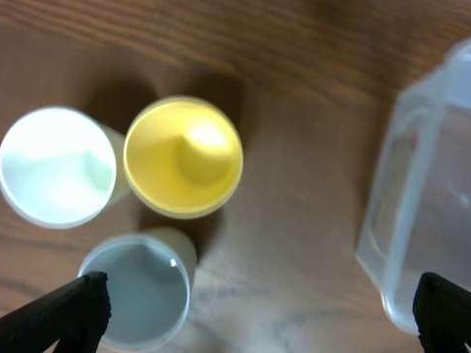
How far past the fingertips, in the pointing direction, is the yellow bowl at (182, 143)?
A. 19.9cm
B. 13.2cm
A
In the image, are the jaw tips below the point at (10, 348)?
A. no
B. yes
A
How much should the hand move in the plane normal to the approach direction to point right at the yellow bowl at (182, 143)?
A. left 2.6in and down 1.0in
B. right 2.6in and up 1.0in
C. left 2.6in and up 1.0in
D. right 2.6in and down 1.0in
A
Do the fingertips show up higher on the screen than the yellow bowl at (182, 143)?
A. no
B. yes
A
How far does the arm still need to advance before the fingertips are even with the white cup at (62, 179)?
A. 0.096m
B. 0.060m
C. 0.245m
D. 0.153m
D
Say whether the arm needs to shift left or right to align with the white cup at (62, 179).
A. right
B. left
B
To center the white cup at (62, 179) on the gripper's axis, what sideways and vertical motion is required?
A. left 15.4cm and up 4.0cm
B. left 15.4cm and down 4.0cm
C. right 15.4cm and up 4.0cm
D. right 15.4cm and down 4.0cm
B
